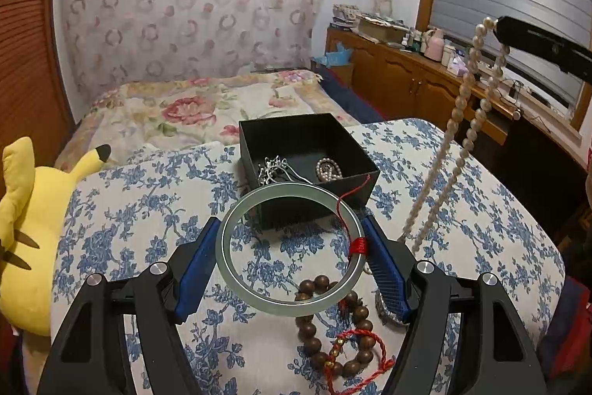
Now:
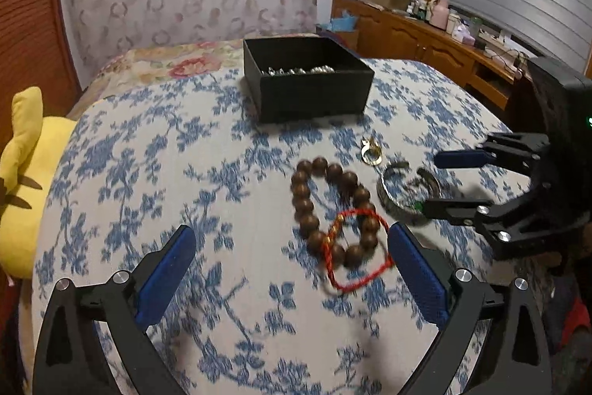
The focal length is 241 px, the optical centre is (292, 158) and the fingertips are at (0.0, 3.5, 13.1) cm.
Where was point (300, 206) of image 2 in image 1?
[303, 329]
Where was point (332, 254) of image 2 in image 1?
[332, 372]
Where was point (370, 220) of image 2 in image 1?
[367, 339]
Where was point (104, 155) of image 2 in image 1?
[103, 251]
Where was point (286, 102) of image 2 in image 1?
[285, 211]
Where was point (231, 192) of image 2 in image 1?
[237, 312]
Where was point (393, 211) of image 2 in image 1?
[388, 322]
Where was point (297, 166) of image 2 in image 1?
[300, 284]
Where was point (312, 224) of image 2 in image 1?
[315, 346]
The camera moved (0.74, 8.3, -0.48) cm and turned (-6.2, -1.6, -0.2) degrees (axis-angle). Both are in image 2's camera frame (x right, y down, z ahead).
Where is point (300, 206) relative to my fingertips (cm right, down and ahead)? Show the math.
In image 1: (303, 329)
Lens distortion: too large to triangulate
Estimated depth: about 17.1 cm
Right of the camera = (x - centre x) * depth / focal length = (300 - 292) * 17.1 / 241 = 0.6 cm
Down from the camera = (y - centre y) * depth / focal length = (206 - 158) * 17.1 / 241 = 3.4 cm
From the fingertips = (right, down, depth) - fingertips = (0.6, 3.4, 17.1) - (0.0, 3.5, 13.1) = (0.6, -0.1, 4.0) cm
Would the fingertips close on that exact spot? no
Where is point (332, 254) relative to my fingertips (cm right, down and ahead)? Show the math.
In image 1: (332, 372)
Lens distortion: too large to triangulate
Estimated depth: about 14.5 cm
Right of the camera: about 2.6 cm
Down from the camera: about 6.2 cm
From the fingertips = (right, down, depth) - fingertips = (2.6, 6.2, 14.5) - (0.0, 3.5, 13.1) = (2.6, 2.7, 1.4) cm
Would the fingertips close on that exact spot? no
